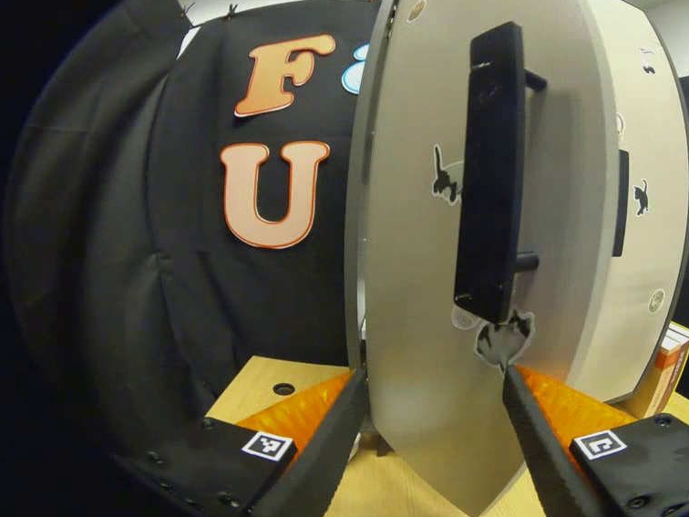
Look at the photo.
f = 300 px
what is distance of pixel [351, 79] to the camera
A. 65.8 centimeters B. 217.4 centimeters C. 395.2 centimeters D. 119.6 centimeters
A.

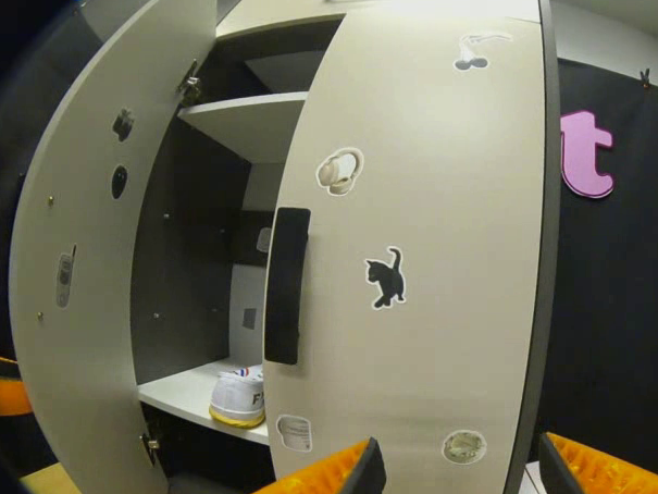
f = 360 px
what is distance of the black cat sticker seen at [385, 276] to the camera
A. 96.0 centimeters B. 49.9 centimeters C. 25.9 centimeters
B.

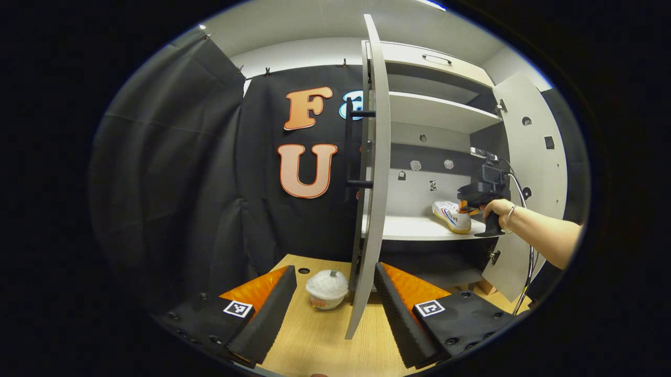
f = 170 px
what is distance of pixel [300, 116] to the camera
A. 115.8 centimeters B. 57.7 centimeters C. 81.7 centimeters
C.

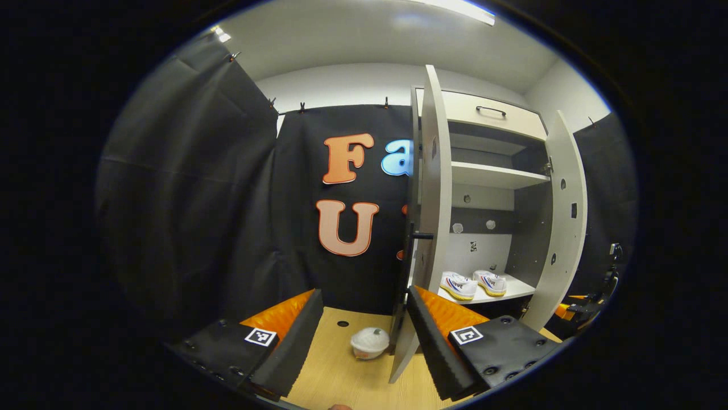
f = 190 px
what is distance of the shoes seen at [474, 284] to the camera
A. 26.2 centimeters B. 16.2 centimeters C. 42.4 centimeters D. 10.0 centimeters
C.

